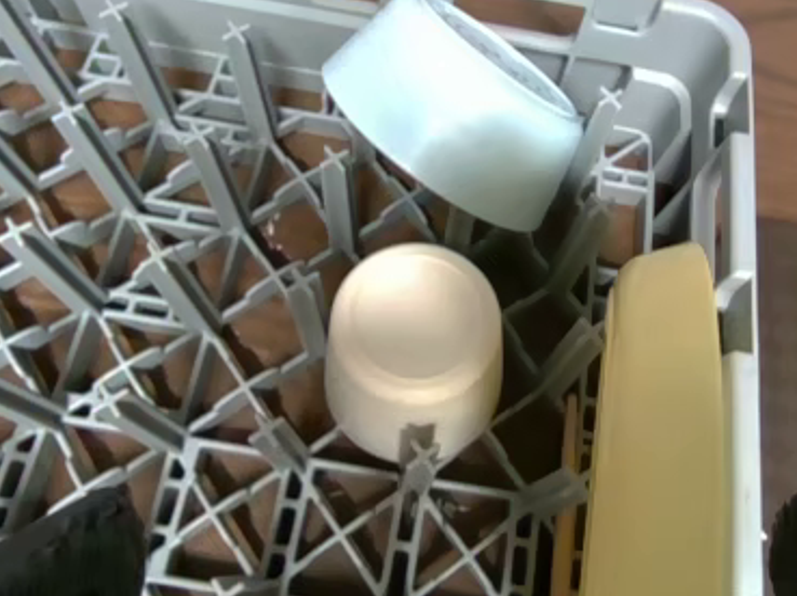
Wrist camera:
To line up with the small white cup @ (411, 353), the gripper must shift left.
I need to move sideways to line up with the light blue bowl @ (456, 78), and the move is 0.1 inches to the right.
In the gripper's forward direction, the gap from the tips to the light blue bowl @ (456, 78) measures 7.5 inches.
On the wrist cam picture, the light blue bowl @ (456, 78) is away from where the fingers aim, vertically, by 1.1 inches up.
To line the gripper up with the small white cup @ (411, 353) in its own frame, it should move 0.5 inches to the left and 1.9 inches down.
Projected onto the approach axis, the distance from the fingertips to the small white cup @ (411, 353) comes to 4.9 inches.
